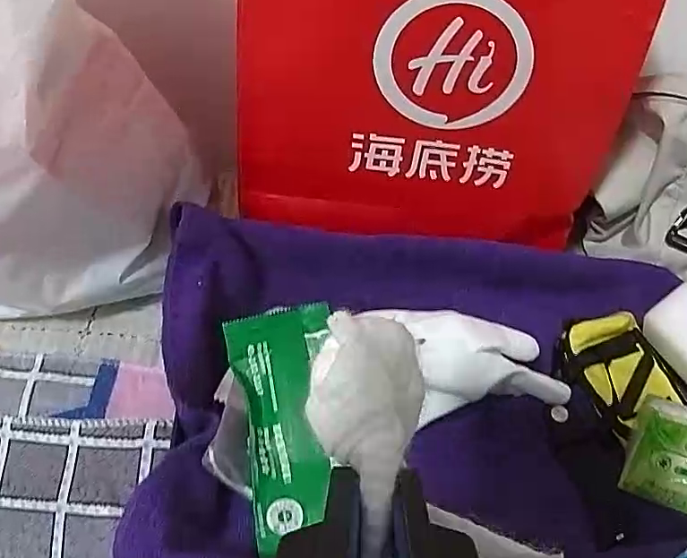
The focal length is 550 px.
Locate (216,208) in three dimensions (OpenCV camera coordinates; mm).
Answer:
(-82, -47, 349)

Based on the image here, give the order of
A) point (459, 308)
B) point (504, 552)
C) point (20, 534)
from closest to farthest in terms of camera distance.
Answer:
point (504, 552)
point (20, 534)
point (459, 308)

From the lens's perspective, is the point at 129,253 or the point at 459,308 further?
the point at 459,308

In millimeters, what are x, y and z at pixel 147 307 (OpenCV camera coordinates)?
(-121, 16, 324)

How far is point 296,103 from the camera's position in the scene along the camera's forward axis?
29.0 centimetres

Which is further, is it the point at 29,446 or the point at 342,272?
the point at 342,272

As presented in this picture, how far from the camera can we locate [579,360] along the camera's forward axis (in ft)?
1.01

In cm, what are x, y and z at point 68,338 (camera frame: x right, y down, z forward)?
(-16.5, 3.1, 29.9)

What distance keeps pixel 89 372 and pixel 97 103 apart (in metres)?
0.15

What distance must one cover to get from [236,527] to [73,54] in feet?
0.74

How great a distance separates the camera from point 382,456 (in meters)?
0.11

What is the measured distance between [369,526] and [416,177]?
0.806 ft

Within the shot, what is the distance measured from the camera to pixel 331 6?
0.25 m

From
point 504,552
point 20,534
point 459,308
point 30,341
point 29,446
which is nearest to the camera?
point 504,552

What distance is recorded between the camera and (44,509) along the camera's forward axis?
0.743 feet

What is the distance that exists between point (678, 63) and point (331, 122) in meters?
0.32

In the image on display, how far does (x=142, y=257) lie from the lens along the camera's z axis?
0.30m

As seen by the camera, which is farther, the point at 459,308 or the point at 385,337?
the point at 459,308

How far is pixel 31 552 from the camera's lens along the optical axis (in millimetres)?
210

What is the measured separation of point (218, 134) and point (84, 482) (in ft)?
0.73

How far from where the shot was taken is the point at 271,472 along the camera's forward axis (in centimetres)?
23.9

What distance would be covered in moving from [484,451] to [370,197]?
0.16 meters

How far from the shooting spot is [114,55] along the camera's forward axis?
0.24m
